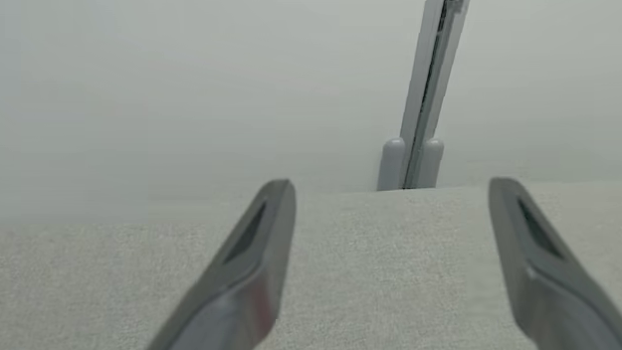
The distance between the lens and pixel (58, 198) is 82.6 centimeters.
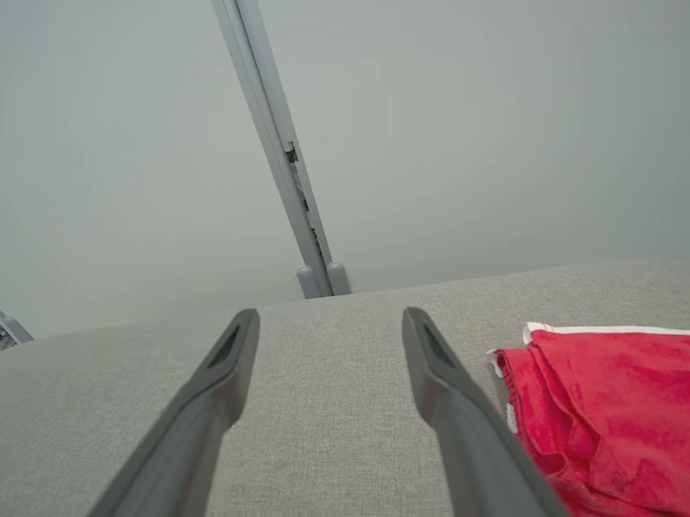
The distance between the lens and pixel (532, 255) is 72.9 centimeters.
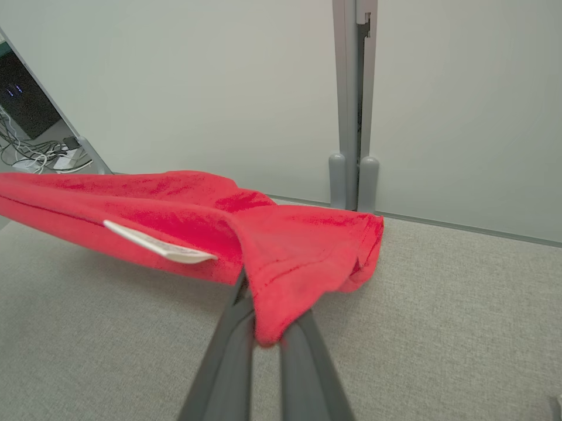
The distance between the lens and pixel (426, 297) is 27.2 centimeters.
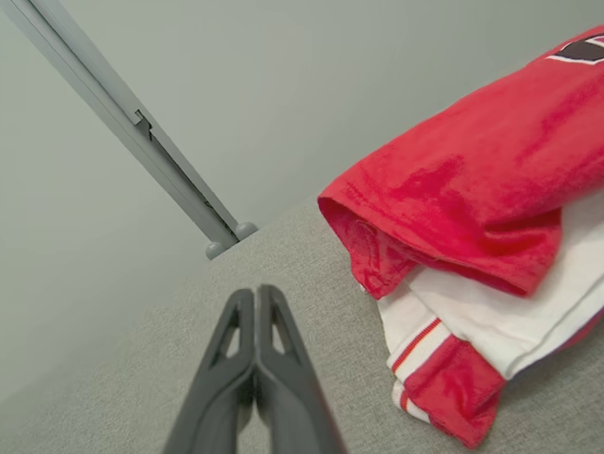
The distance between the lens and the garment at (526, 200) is 18.2 centimeters.
